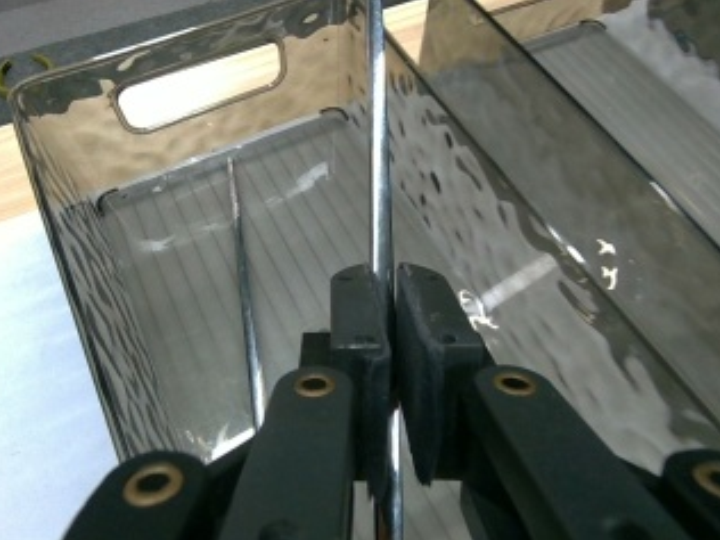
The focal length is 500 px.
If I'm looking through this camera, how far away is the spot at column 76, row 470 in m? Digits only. 0.194
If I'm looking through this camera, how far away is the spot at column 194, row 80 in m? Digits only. 0.235
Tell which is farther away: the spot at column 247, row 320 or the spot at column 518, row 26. spot at column 518, row 26
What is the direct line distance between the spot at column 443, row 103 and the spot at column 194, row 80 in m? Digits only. 0.121
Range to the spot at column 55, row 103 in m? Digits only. 0.208
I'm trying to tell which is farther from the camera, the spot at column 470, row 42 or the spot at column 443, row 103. spot at column 470, row 42
